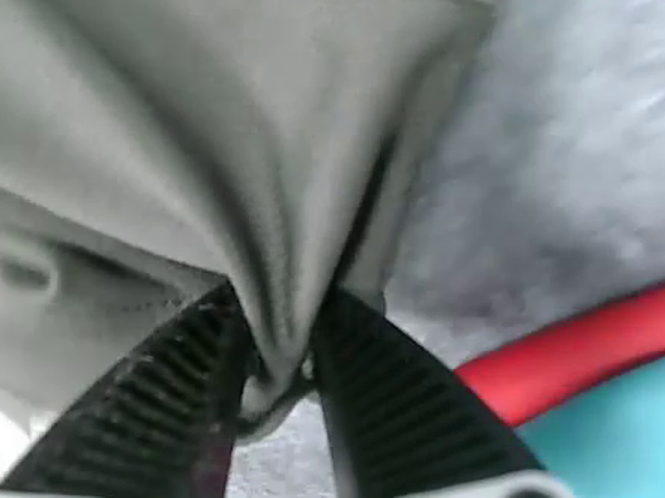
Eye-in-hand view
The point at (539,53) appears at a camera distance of 111 millimeters.
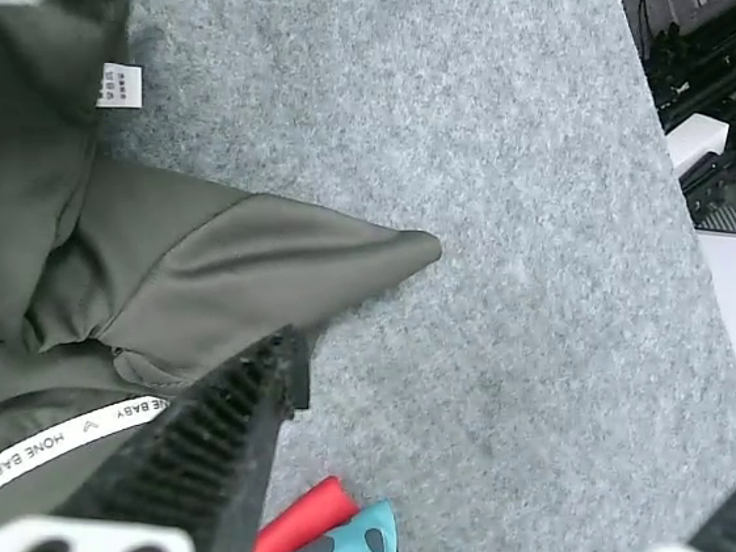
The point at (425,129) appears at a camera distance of 263 millimeters.
